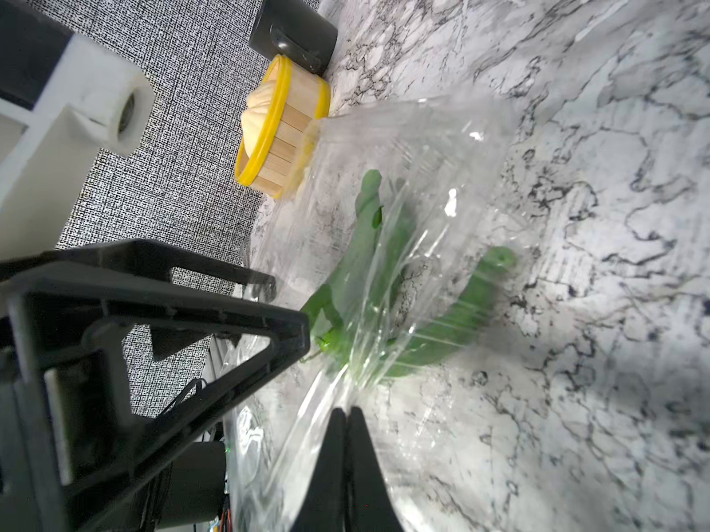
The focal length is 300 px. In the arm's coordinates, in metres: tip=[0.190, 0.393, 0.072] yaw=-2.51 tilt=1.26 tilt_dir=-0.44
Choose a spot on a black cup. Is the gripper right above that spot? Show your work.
Black cup: at (291, 30)
Going straight down, the gripper lands at: (471, 433)
Error right in the image ≈ -0.109 m
Error up in the image ≈ 0.415 m
Image right, in the arm's axes = (cos(yaw), sin(yaw)) = (cos(-2.51), sin(-2.51)) = (-0.807, -0.590)
Image up, in the arm's axes = (-sin(yaw), cos(yaw)) = (0.590, -0.807)
Move = error right × image right + error up × image up = -0.109 × (-0.807, -0.590) + 0.415 × (0.590, -0.807) = (0.333, -0.271) m
Target = tip + move = (0.190, 0.393) + (0.333, -0.271) = (0.523, 0.122) m
Distance to move = √(0.333² + (-0.271)²) = 0.429 m
Lined up (within 0.02 m)? 0.429 ≥ 0.02, so no
